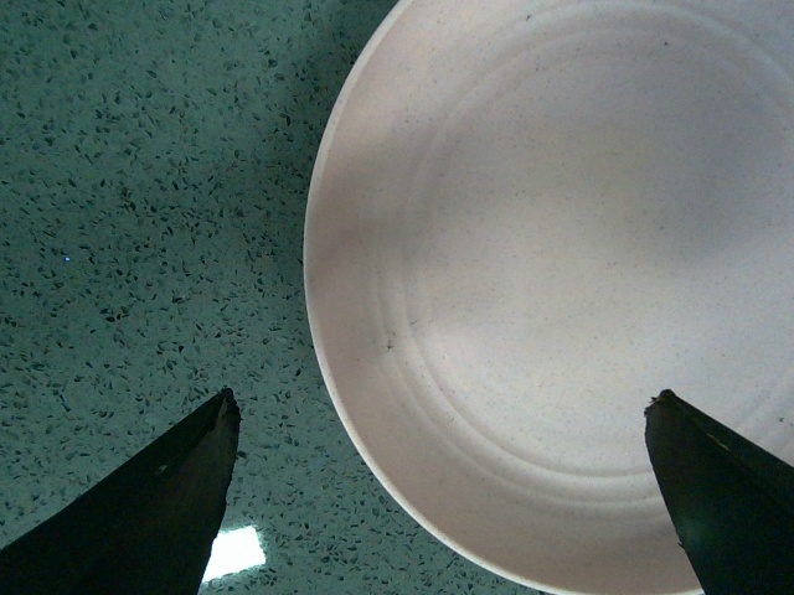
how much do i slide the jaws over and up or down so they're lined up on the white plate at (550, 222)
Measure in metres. 0.045 meters right and 0.008 meters up
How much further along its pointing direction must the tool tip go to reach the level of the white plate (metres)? roughly 0.086 meters
